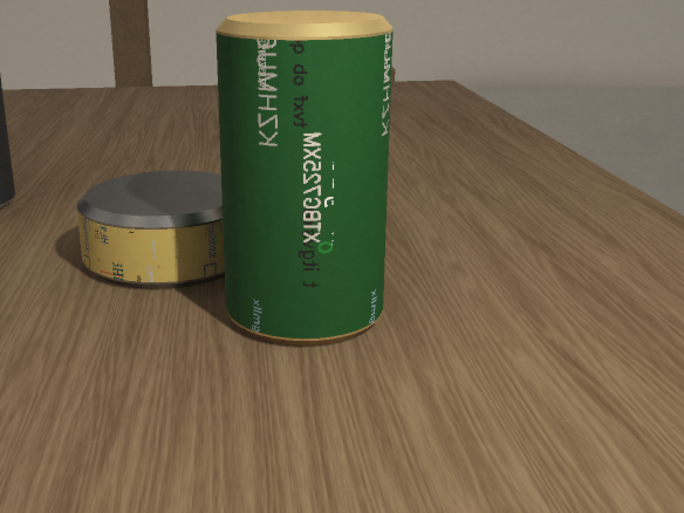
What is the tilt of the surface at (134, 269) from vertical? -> 0°
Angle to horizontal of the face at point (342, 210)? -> 90°
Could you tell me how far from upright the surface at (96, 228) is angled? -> 1°
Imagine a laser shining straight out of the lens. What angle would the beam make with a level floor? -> 21°
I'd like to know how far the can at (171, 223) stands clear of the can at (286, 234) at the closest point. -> 0.018 m
